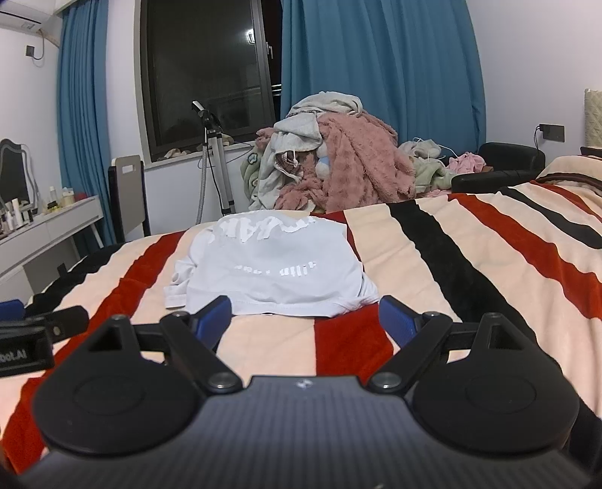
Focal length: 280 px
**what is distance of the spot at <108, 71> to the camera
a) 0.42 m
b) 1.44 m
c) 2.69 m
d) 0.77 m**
b

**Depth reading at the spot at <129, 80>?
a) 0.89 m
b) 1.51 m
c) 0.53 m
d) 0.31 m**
b

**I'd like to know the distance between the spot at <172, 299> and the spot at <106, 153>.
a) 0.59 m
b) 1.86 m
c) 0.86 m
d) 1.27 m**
b

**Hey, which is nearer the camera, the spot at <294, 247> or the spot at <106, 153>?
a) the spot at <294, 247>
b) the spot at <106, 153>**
a

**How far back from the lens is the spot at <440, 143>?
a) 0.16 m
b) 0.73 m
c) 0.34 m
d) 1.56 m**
d

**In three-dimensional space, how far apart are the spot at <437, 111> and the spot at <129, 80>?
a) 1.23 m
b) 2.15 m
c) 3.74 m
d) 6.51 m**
b

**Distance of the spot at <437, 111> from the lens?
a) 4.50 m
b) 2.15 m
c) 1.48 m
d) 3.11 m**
c

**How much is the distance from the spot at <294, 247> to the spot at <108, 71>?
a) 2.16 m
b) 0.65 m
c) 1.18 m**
a

